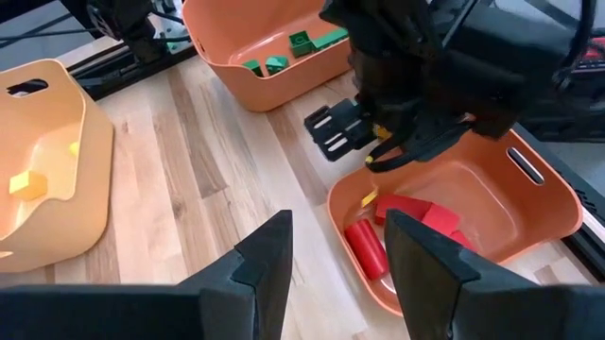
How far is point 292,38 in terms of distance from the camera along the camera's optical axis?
50.4cm

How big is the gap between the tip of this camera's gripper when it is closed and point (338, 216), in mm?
239

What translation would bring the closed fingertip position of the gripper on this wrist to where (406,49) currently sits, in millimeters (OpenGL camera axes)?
(54, 98, -88)

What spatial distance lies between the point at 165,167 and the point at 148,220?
0.08 m

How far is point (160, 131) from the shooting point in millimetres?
497

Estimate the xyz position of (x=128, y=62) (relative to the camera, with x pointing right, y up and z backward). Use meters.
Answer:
(-0.335, 0.206, -0.570)

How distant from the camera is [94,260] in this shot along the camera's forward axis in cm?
41.2

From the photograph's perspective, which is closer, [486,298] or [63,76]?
[486,298]

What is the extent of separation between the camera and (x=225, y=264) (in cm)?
6.6

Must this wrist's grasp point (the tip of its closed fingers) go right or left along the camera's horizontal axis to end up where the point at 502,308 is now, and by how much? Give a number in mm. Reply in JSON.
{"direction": "right", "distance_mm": 22}

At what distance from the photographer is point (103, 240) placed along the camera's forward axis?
42.3 cm

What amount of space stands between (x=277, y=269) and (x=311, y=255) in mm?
294

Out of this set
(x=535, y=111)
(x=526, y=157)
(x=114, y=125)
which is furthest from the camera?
(x=535, y=111)

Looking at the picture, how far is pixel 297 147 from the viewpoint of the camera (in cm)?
43.6

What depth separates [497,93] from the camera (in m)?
0.19

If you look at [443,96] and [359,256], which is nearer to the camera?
[443,96]

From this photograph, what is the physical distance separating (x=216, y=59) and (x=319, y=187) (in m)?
0.27

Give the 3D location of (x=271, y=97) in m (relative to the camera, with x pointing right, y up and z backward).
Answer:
(-0.049, 0.106, -0.438)

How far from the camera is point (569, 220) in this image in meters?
0.26

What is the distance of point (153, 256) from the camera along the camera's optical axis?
1.312 feet

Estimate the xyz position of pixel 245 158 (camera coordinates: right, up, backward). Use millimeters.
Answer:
(-88, 20, -443)

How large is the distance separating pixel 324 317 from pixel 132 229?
11.32 inches

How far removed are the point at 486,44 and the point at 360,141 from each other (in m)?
0.15

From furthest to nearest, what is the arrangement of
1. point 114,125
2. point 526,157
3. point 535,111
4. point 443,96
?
point 535,111
point 114,125
point 526,157
point 443,96

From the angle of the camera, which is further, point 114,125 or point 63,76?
point 114,125

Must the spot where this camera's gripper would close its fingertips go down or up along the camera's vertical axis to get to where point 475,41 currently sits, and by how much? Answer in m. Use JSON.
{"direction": "up", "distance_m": 0.097}

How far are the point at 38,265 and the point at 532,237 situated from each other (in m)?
0.57
